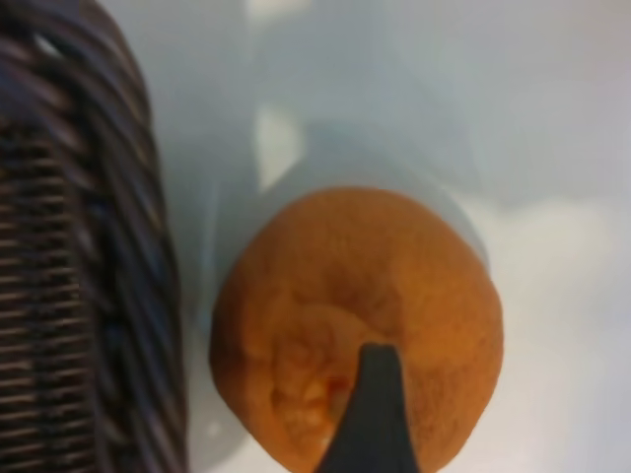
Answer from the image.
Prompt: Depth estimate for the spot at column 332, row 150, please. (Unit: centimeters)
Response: 16.7 cm

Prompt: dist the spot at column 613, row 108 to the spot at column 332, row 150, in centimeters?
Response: 8.9 cm

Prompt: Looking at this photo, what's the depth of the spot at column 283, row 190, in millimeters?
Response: 169 mm

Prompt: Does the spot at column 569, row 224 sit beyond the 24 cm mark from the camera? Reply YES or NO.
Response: NO

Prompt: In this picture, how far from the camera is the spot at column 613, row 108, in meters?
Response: 0.161 m

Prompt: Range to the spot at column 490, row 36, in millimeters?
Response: 162 mm

